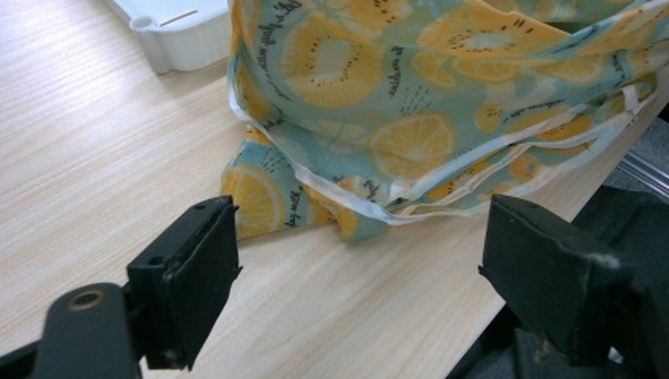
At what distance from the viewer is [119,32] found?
0.900 feet

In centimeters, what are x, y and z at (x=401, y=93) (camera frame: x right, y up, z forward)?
(3.1, 4.4, 15.8)

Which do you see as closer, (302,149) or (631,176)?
(302,149)

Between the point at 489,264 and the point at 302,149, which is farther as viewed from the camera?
the point at 302,149

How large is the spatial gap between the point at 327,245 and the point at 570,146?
167 millimetres

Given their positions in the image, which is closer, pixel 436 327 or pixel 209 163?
pixel 436 327

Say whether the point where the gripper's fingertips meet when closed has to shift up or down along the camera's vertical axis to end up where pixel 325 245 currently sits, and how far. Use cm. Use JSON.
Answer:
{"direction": "down", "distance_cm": 2.3}

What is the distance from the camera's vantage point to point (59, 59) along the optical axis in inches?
9.98

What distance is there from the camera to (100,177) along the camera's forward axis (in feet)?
0.657

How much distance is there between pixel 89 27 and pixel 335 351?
31.1 cm

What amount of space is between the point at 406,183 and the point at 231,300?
109 mm

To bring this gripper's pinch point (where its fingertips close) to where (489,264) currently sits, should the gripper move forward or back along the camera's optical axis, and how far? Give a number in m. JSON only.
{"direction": "back", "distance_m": 0.020}

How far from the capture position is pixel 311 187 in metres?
0.166

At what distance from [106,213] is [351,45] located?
15.9 cm

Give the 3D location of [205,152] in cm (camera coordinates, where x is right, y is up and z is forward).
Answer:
(-8.1, 2.3, 21.4)

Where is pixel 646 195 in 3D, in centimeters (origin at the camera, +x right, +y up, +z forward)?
(27.9, -0.5, 30.4)

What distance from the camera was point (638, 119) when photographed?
0.248m

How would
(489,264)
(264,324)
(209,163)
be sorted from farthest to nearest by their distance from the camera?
(209,163) > (264,324) > (489,264)

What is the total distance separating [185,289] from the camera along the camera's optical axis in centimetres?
6.9

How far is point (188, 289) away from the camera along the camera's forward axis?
70mm

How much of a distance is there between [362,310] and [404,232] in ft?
0.162

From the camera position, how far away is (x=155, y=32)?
21.6 cm

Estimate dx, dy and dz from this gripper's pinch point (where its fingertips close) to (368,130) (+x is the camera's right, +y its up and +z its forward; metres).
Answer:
(0.007, 0.037, 0.057)

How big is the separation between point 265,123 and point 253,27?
73mm

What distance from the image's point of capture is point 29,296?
16.3 cm

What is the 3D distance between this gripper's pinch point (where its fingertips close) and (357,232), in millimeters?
62

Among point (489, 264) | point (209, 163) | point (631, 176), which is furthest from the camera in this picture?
point (631, 176)
